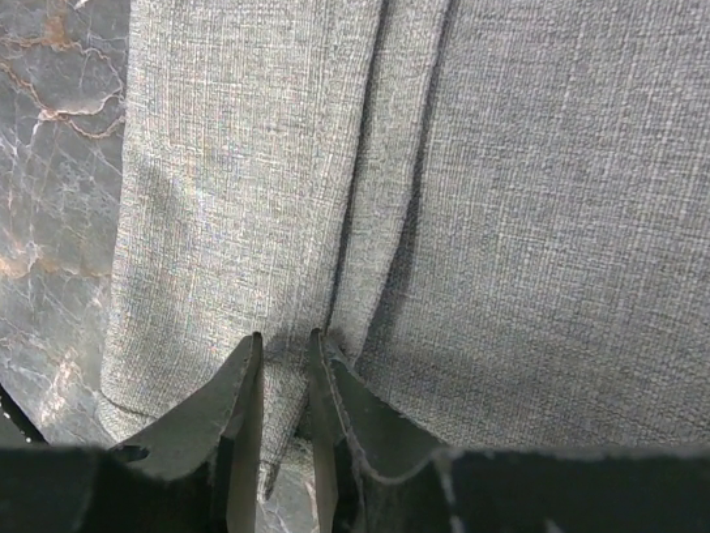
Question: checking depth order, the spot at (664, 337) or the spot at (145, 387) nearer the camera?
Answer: the spot at (664, 337)

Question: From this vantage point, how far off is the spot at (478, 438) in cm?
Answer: I'd say 13.9 cm.

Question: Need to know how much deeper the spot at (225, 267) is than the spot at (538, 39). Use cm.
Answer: It's 3.2 cm deeper.

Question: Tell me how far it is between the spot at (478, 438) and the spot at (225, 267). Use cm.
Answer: Straight line: 7.9 cm.

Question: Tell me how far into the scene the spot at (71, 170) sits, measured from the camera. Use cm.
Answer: About 18.6 cm from the camera.

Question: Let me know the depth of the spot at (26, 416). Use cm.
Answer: Around 21.2 cm.

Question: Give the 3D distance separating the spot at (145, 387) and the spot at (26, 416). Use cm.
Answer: Roughly 8.6 cm.

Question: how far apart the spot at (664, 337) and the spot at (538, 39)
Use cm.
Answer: I get 6.6 cm.

